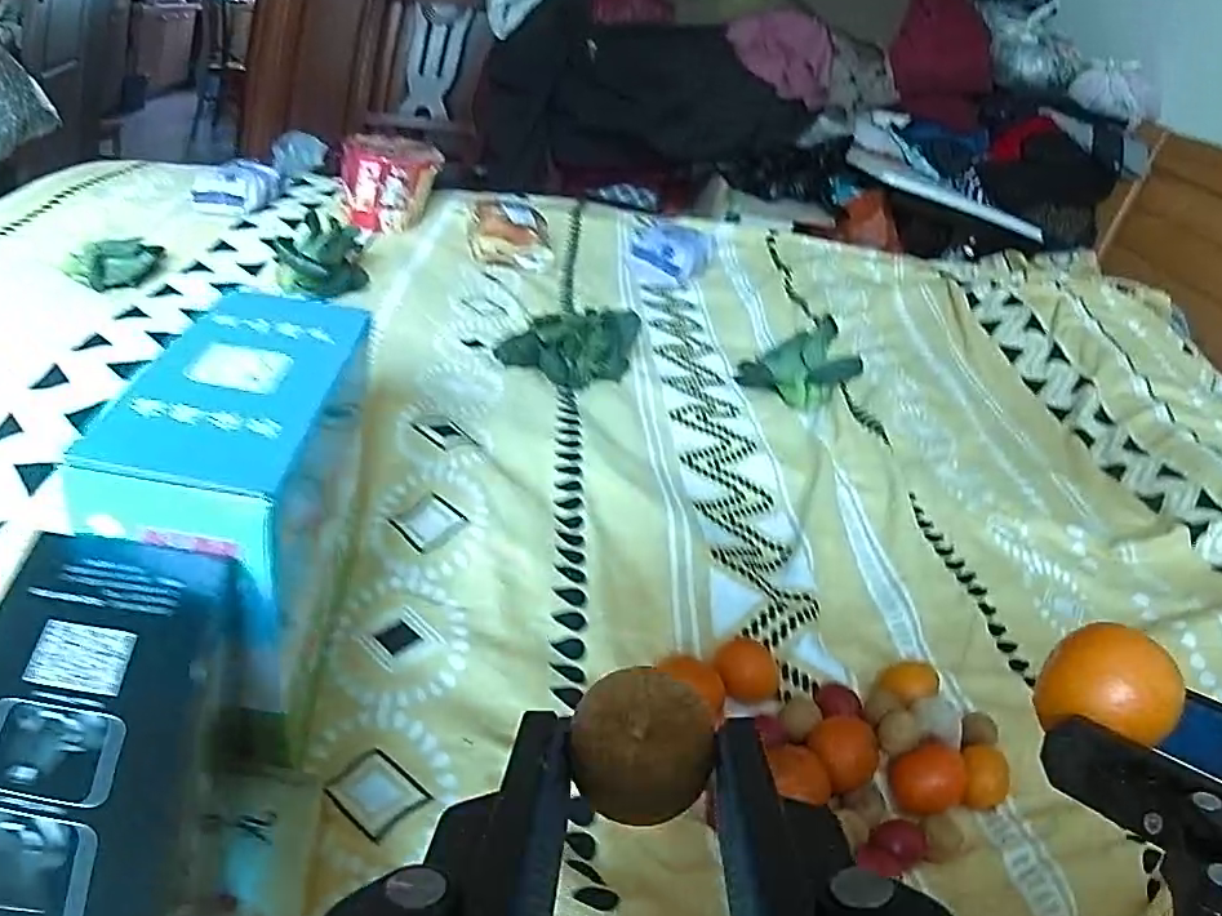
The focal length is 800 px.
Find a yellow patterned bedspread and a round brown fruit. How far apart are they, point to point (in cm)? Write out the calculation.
Yellow patterned bedspread: at (1103, 453), depth ≈ 80.7 cm
Round brown fruit: at (639, 730), depth ≈ 11.1 cm
Gap across the image ≈ 54.0 cm
Depth gap = 80.7 − 11.1 = 69.6 cm
Straight-line distance = √(gap across the image² + depth gap²) = √(54.0² + 69.6²) = 88.1 cm
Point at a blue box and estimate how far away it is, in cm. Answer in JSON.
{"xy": [226, 440], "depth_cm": 24.2}
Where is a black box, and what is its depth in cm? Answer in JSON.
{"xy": [32, 814], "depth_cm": 13.0}
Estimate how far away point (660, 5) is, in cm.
129.1
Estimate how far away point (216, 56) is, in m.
3.519
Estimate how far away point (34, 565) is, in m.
0.192
